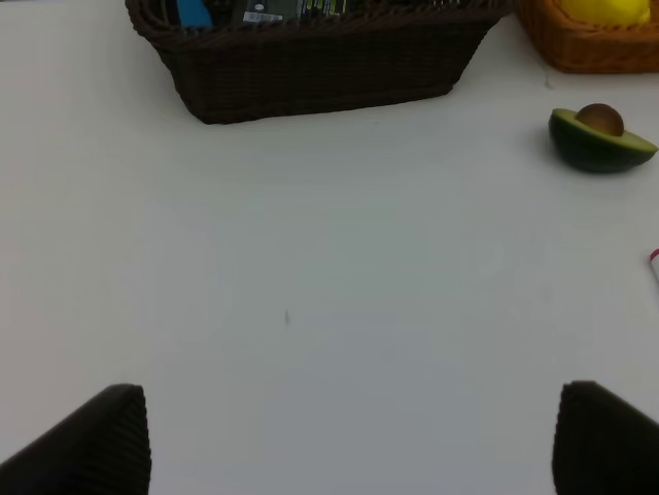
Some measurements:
Point to an avocado, then give the depth in millimeters.
(600,139), 497 millimetres
Find a dark basket and give the pixel.
(308,72)
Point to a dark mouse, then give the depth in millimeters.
not in frame
